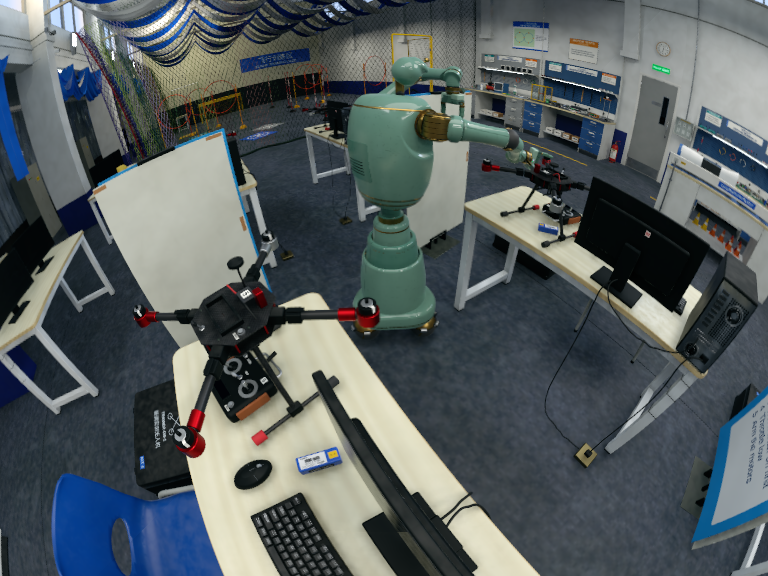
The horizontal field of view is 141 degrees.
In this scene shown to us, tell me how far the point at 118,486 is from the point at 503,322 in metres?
2.584

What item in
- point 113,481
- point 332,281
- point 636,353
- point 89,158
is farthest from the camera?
point 89,158

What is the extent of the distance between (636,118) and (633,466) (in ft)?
21.191

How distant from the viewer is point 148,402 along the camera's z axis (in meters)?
1.274

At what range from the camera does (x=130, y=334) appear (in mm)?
1913

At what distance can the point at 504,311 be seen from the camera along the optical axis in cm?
197.2

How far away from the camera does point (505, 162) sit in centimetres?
429.9

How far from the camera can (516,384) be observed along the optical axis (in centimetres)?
155.0

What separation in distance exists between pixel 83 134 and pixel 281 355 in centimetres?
1333.2

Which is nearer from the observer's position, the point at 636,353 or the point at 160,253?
the point at 160,253

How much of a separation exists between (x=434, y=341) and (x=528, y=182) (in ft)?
9.906

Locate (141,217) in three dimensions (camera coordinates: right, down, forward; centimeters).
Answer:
(-116.9, -34.0, 115.5)

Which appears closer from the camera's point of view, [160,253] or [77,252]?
[160,253]

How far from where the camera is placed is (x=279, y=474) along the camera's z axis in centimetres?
59.5

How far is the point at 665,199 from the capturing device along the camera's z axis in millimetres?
2657

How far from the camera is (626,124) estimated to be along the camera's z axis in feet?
14.252

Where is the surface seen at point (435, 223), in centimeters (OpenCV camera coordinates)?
(41.2, -51.6, 243.0)

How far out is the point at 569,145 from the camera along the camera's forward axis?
5530mm

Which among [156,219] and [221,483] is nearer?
[221,483]

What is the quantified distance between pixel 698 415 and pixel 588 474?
1.025 m

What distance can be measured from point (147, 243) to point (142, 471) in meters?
1.126

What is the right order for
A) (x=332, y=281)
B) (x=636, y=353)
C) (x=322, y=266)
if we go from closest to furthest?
(x=636, y=353)
(x=332, y=281)
(x=322, y=266)

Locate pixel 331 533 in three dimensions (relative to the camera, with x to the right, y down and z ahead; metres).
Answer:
(-0.108, 0.506, 0.495)
